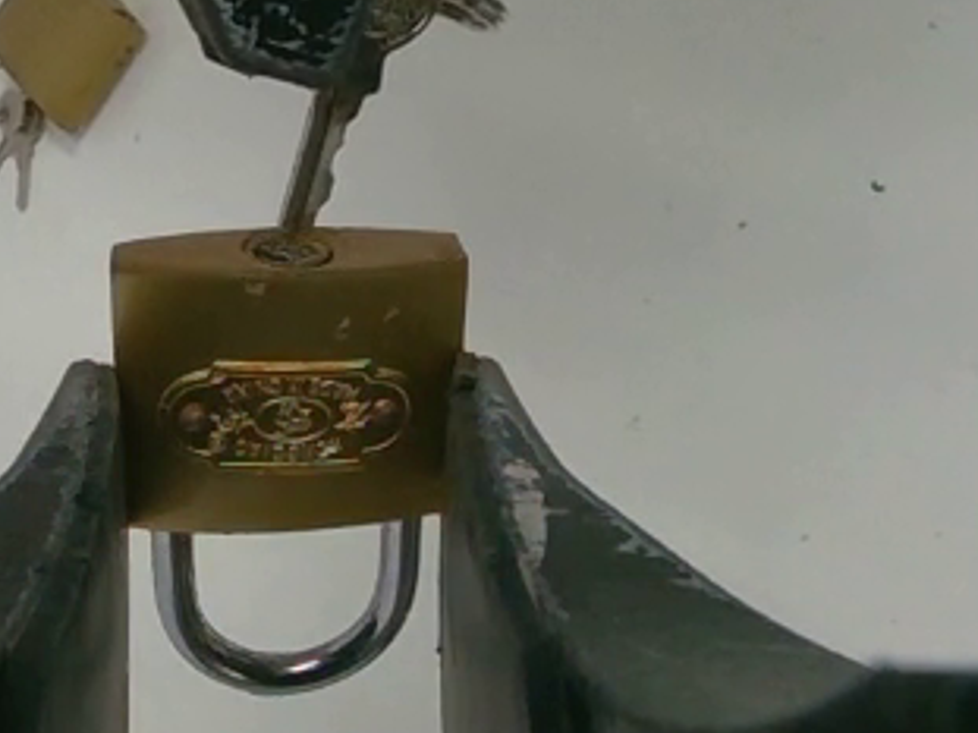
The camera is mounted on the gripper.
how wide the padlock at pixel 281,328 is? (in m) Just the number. 0.034
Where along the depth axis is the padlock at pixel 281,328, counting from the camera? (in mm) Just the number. 138
